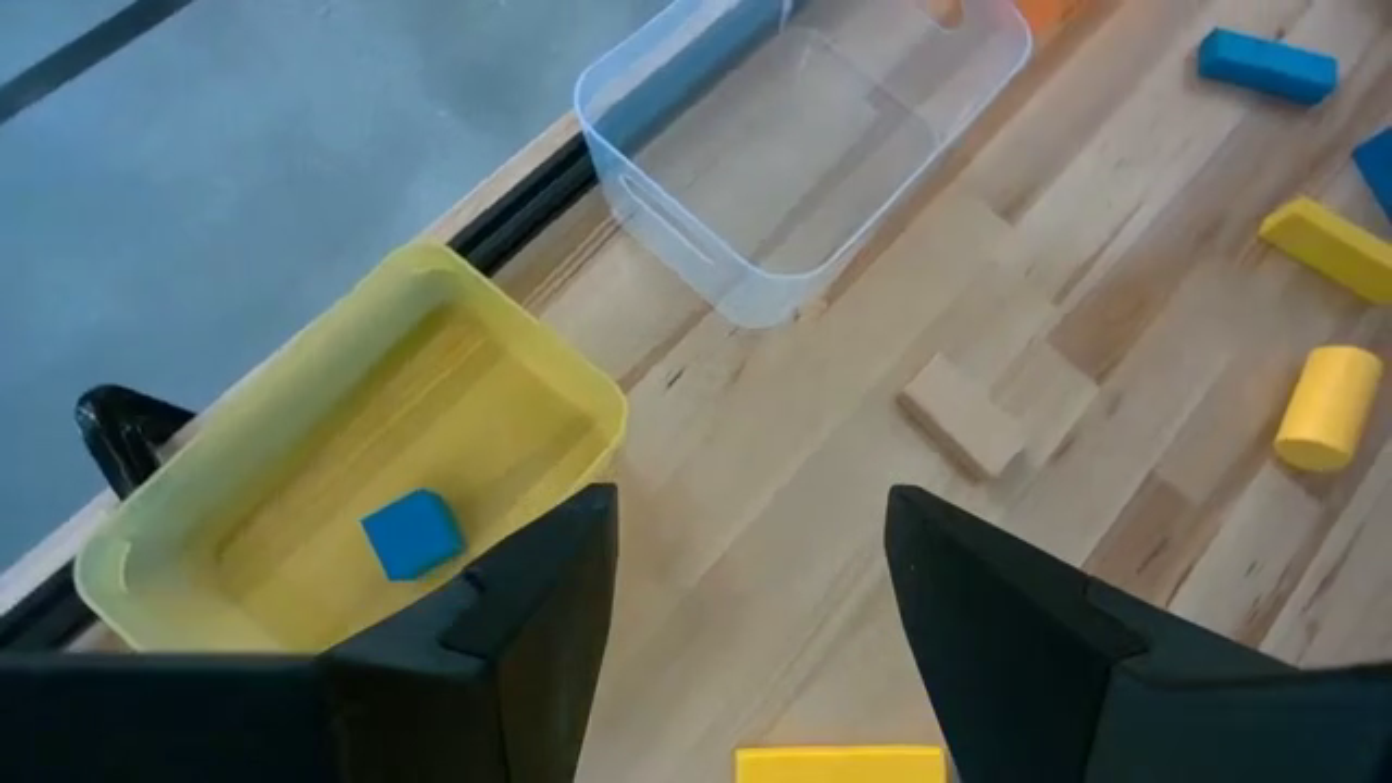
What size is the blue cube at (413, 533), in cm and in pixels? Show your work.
True size ~ 3.3 cm
Endpoints: (396, 500), (432, 568)
Apparent size = sqrt((432 - 396)**2 + (568 - 500)**2) = 77 px
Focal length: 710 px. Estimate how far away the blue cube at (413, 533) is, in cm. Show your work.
Distance = focal length * true size / apparent size = 710 * 3.3 / 77 = 30.4 cm
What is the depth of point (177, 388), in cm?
116.0
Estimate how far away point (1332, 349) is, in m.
0.36
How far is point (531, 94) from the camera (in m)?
1.37
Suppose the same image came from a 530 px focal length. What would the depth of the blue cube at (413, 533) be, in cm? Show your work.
Distance = focal length * true size / apparent size = 530 * 3.3 / 77 = 22.7 cm
